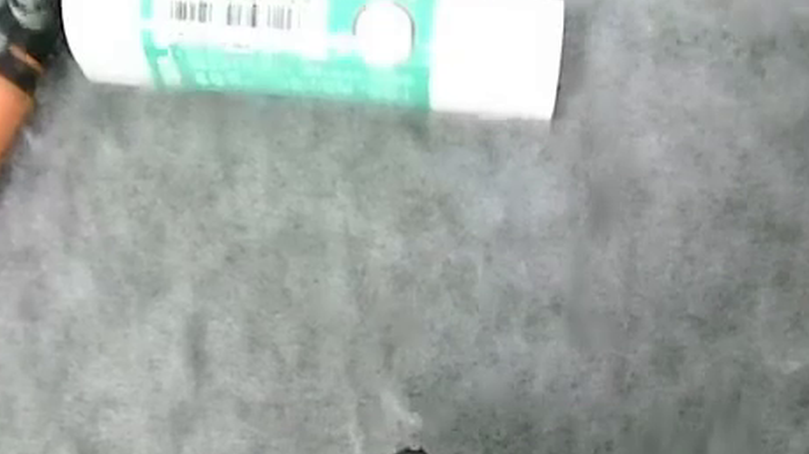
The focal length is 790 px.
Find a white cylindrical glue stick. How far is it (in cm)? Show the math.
Pixel: (309, 39)
Edge pixels: (63, 15), (559, 60)
Size in the image = sqrt((559 - 63)^2 + (60 - 15)^2) = 498 px
True size ≈ 7.9 cm
Distance from the camera = focal length * true size / size in the image = 790 * 7.9 / 498 = 12.5 cm
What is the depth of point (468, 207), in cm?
14.2
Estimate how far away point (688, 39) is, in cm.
14.6
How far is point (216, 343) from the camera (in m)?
0.139
